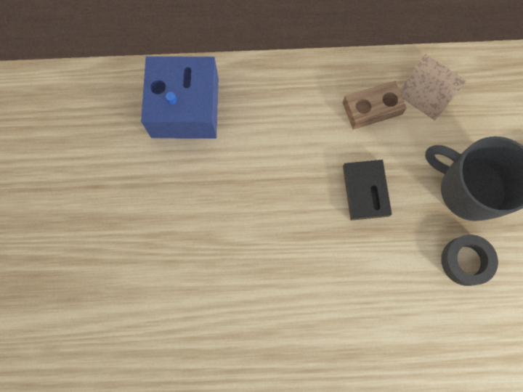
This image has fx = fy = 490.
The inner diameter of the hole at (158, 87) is 0.6 inches.
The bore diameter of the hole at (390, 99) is 0.7 inches.
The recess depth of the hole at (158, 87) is 0.6 inches.
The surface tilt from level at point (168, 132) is 90 deg.
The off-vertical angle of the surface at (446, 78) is 48 deg.
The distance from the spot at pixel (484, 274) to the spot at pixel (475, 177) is 4.2 inches.
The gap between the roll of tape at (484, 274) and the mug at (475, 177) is 0.7 inches.
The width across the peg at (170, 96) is 0.4 inches.
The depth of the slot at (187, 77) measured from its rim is 0.5 inches.
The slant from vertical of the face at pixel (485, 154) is 5 deg.
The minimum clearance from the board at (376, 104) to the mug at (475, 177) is 2.3 inches.
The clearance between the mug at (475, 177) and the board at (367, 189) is 1.7 inches.
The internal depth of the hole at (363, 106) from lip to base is 0.3 inches.
